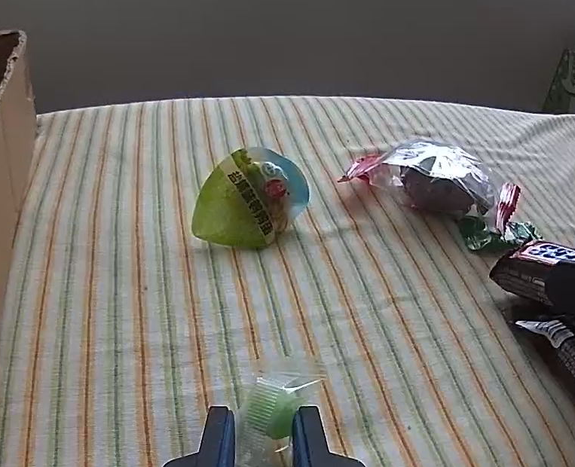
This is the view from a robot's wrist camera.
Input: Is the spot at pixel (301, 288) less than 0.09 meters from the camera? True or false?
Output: False.
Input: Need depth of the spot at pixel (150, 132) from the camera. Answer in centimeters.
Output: Roughly 24.8 centimeters.
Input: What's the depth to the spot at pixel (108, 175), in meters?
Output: Roughly 0.213 meters.
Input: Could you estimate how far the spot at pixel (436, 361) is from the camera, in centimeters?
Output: Roughly 15.4 centimeters.
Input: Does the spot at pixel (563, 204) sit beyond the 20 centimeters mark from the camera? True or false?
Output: True.
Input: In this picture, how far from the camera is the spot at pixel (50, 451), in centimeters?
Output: Roughly 10.9 centimeters.
